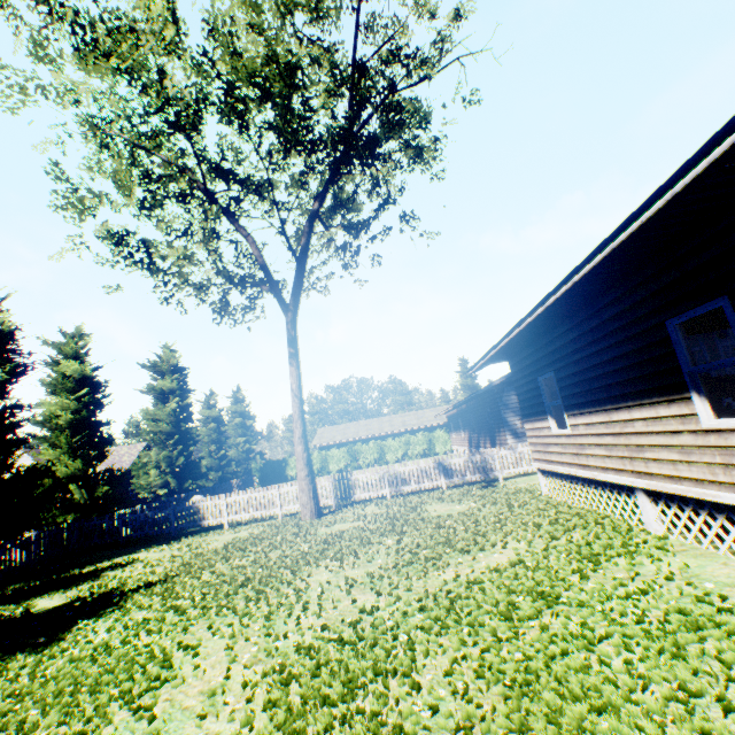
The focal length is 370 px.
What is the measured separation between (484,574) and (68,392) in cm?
2489

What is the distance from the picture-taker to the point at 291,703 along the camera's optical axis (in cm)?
380

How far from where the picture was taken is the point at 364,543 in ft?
30.2

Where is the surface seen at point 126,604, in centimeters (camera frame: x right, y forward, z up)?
(-519, 793, -511)

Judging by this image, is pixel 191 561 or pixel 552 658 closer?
pixel 552 658

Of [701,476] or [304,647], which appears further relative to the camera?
[701,476]

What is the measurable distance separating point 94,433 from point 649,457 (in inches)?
992

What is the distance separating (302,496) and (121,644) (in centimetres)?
886

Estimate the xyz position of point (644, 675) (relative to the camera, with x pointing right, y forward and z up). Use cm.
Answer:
(244, 323, -271)

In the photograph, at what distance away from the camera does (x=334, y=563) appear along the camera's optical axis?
809cm

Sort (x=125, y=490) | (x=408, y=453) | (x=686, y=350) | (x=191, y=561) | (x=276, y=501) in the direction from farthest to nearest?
(x=125, y=490) > (x=408, y=453) > (x=276, y=501) > (x=191, y=561) > (x=686, y=350)

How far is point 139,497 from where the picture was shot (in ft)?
151

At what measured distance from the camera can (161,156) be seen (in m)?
15.3

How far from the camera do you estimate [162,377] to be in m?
31.5

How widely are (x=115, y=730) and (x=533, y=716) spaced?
4.23 meters

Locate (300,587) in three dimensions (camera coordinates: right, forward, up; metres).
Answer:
(-1.28, 6.98, -4.18)

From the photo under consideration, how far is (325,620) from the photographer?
5.53m

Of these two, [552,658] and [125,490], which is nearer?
[552,658]

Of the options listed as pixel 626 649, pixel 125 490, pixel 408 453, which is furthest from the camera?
pixel 125 490

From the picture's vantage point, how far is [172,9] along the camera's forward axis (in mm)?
10523

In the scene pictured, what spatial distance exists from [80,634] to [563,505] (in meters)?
11.0

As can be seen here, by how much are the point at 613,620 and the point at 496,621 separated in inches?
51.6

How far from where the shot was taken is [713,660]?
333cm
